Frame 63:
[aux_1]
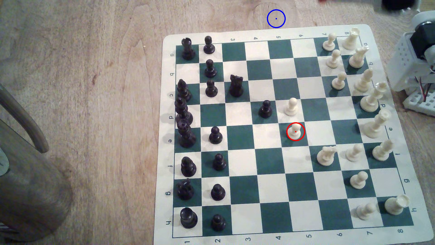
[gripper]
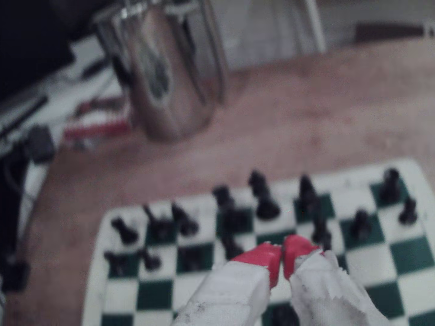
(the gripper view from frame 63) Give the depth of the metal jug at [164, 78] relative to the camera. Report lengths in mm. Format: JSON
{"value_mm": 391}
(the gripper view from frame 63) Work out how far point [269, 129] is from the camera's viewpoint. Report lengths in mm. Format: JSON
{"value_mm": 399}
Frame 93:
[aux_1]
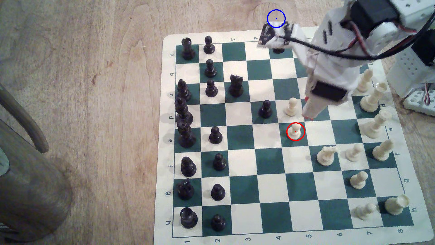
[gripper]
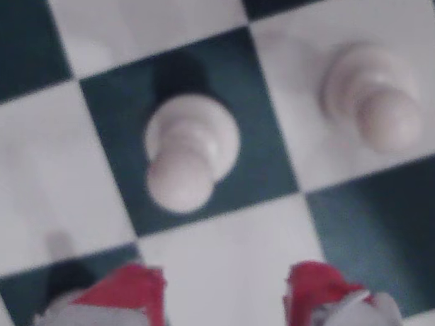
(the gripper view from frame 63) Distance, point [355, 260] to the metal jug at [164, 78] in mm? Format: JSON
{"value_mm": 267}
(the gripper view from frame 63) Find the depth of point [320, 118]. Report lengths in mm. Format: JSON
{"value_mm": 389}
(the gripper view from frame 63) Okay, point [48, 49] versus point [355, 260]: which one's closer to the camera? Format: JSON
{"value": "point [355, 260]"}
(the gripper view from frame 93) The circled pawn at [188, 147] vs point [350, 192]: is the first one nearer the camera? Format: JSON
{"value": true}
